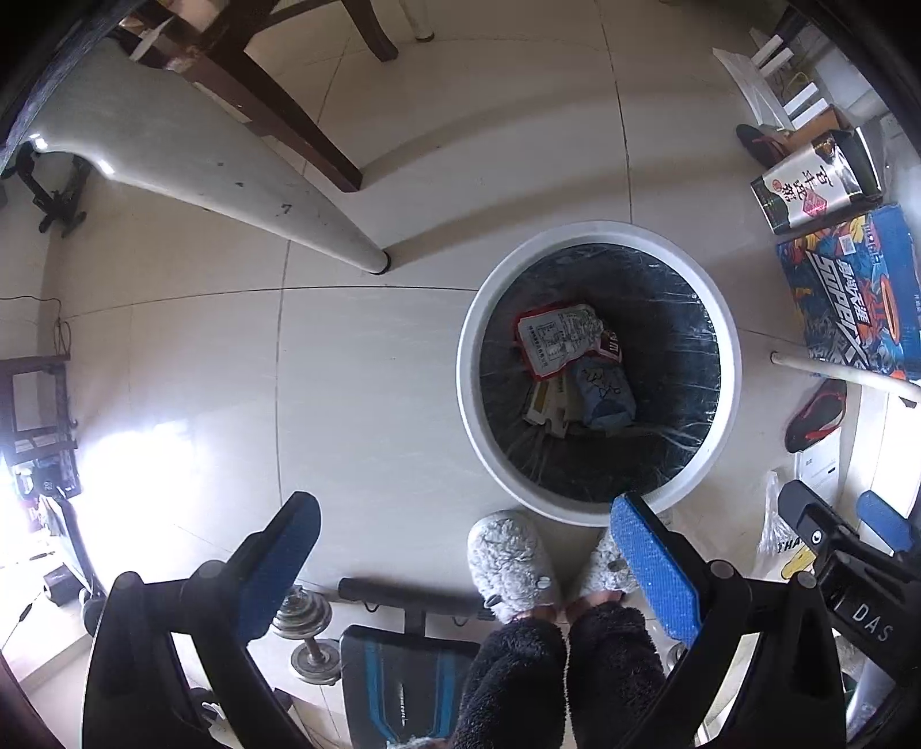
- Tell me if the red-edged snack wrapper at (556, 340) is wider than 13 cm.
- nope
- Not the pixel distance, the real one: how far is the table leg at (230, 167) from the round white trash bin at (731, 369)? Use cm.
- 42.3 cm
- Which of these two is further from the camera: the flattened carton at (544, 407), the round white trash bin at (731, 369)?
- the flattened carton
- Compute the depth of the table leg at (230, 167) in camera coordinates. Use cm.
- 16.3 cm
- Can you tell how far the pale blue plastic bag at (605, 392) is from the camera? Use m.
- 0.388 m
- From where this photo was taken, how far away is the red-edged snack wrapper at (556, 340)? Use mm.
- 405 mm
